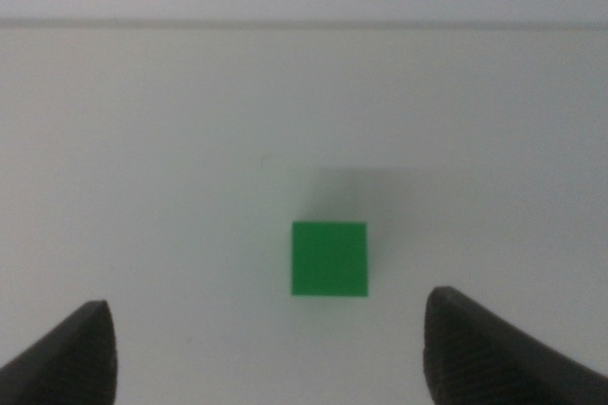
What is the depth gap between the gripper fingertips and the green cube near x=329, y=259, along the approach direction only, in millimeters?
That'd be 195 mm.
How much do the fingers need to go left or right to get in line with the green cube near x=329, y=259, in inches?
1.7 in right, roughly.
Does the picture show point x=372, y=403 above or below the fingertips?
Point x=372, y=403 appears below the fingertips in the picture.
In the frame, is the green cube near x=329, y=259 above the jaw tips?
Yes.
